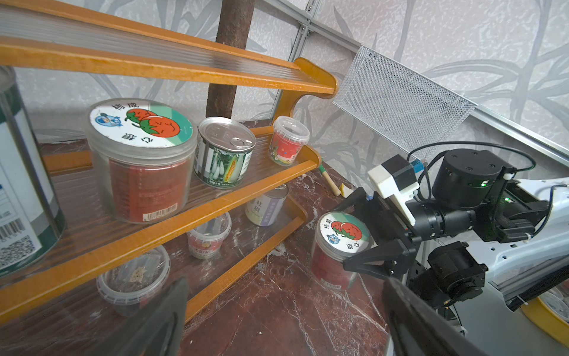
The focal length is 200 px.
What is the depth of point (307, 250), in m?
0.456
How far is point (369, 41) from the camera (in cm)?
68.3
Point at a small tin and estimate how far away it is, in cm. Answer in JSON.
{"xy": [226, 144], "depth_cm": 24.9}
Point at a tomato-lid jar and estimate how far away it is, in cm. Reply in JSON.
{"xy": [141, 136], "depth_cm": 16.2}
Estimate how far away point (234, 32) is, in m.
0.356
